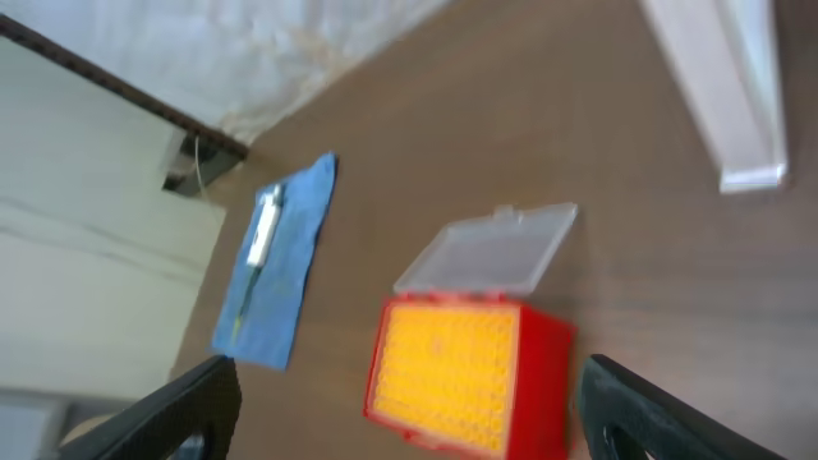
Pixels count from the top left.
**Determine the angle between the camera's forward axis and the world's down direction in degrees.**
54 degrees

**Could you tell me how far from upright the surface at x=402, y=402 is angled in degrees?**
87 degrees

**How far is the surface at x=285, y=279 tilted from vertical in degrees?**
90 degrees

